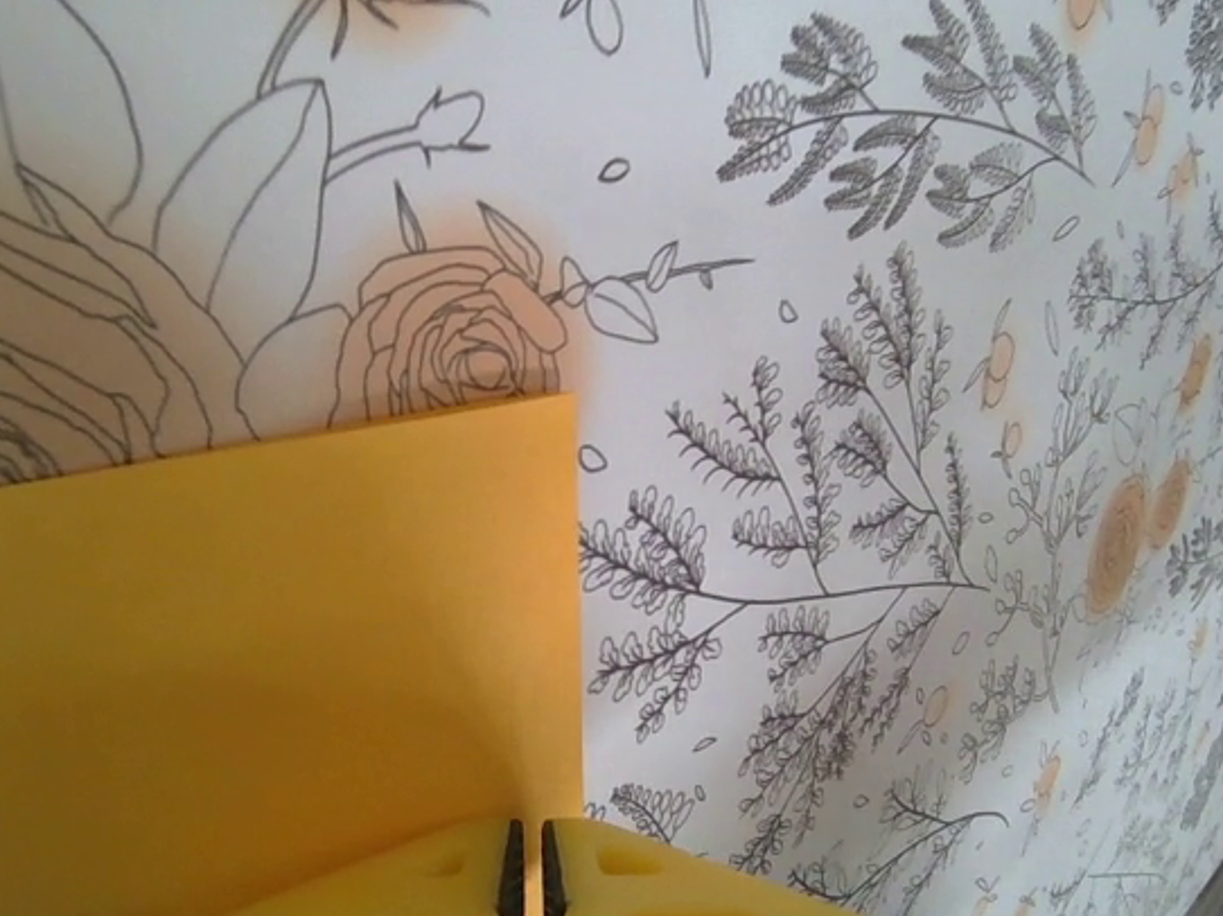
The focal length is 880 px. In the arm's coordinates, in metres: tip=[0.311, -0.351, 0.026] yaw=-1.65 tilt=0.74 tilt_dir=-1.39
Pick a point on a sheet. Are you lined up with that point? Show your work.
Sheet: at (867, 271)
Spot straight below the gripper: (504, 834)
Gap right in the image ≈ 0.068 m
Gap up in the image ≈ 0.060 m
Image right, in the arm's axes = (cos(yaw), sin(yaw)) = (cos(-1.65), sin(-1.65)) = (-0.079, -0.997)
Image up, in the arm's axes = (-sin(yaw), cos(yaw)) = (0.997, -0.079)
Move = gap right × image right + gap up × image up = 0.068 × (-0.079, -0.997) + 0.060 × (0.997, -0.079) = (0.054, -0.073) m
New position = tip + move = (0.311, -0.351) + (0.054, -0.073) = (0.365, -0.424) m
Length of the move = √(0.054² + (-0.073)²) = 0.091 m
Lined up (within 0.02 m)? 0.091 ≥ 0.02, so no
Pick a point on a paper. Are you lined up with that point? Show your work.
Paper: at (116, 702)
Spot straight below the gripper: (504, 834)
Gap right in the image ≈ -0.036 m
Gap up in the image ≈ 0.027 m
Image right, in the arm's axes = (cos(yaw), sin(yaw)) = (cos(-1.65), sin(-1.65)) = (-0.079, -0.997)
Image up, in the arm's axes = (-sin(yaw), cos(yaw)) = (0.997, -0.079)
Move = gap right × image right + gap up × image up = -0.036 × (-0.079, -0.997) + 0.027 × (0.997, -0.079) = (0.030, 0.034) m
New position = tip + move = (0.311, -0.351) + (0.030, 0.034) = (0.341, -0.317) m
Length of the move = √(0.030² + 0.034²) = 0.045 m
Lined up (within 0.02 m)? 0.045 ≥ 0.02, so no
